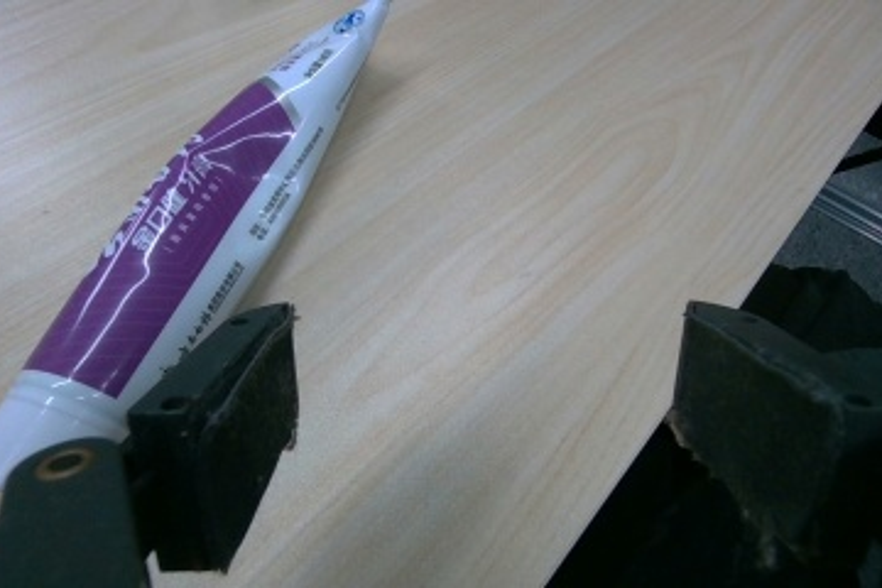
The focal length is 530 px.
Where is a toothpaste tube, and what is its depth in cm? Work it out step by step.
Location: (192, 246)
Endpoints: (135, 209), (244, 288)
Apparent span = sqrt((244 - 135)^2 + (288 - 209)^2) = 135 px
Real span ≈ 3.4 cm
Depth = focal length * real span / apparent span = 530 * 3.4 / 135 = 13.3 cm
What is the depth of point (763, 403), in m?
0.076
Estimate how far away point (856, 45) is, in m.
0.273
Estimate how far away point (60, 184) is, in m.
0.176
